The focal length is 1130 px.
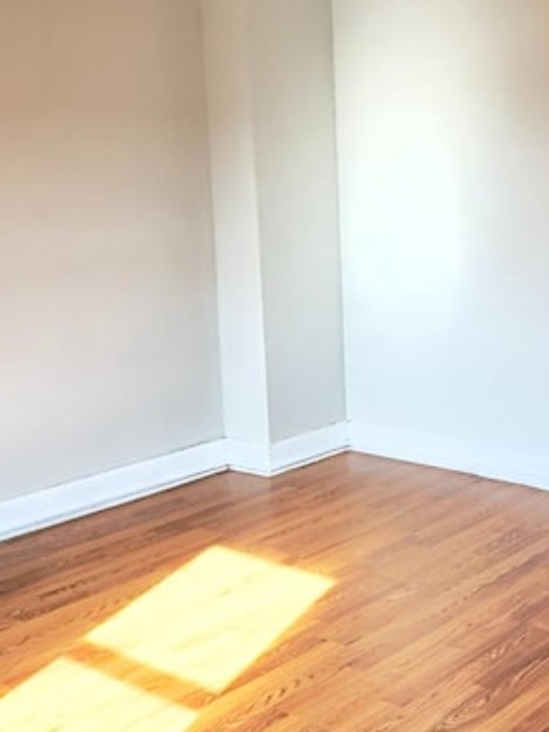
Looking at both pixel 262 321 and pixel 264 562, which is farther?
pixel 262 321

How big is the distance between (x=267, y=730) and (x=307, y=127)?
294cm

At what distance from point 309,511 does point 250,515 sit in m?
0.24

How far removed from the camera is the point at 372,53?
498cm

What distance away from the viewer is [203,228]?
16.3 ft

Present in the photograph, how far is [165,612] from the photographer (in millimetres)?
3649

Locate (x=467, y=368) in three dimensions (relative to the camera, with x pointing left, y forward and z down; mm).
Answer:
(-847, 4906, 13)

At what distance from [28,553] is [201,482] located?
3.33ft

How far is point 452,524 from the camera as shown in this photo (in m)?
4.32

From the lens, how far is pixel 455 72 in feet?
15.5

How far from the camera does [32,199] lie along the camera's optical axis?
4.33 m

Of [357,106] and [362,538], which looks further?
[357,106]

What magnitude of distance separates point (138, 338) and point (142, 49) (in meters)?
1.17

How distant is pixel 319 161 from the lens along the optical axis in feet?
16.8

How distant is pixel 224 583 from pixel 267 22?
2.39 m

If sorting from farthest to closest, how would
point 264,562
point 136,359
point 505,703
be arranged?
1. point 136,359
2. point 264,562
3. point 505,703

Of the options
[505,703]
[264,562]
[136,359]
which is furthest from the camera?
[136,359]

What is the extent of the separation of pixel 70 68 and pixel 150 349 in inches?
46.3

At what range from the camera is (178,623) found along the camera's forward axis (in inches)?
141

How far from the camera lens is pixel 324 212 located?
5157 mm

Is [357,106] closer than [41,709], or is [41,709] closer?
[41,709]

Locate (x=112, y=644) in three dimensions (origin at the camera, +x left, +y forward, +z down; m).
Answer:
(0.49, 3.44, 0.86)

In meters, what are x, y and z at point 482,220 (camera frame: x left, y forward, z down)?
(-0.88, 4.74, -0.61)
